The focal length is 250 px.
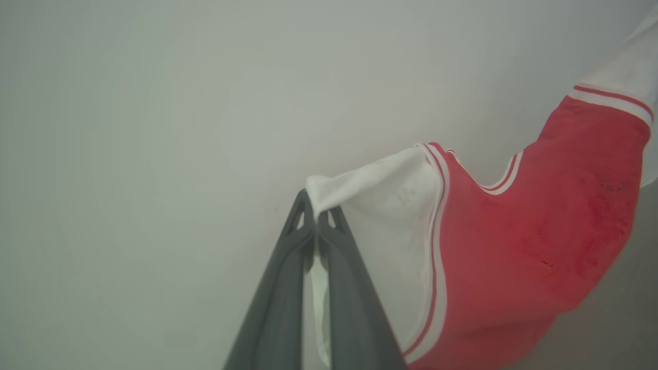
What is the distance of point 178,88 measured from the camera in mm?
267

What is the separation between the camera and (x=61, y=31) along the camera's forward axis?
212mm

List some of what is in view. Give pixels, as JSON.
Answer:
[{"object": "garment", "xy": [529, 247]}]
